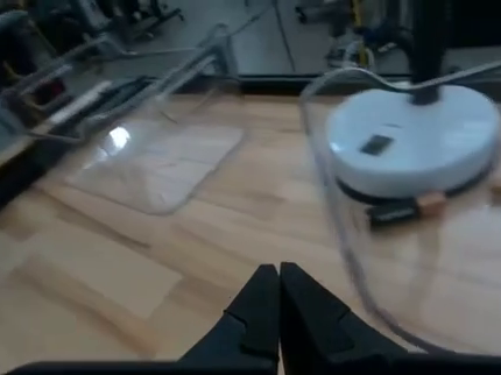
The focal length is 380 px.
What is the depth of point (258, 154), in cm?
36.7
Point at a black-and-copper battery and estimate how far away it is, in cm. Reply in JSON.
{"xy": [406, 210], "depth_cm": 24.6}
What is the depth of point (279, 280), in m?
0.090
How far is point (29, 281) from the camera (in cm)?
33.4
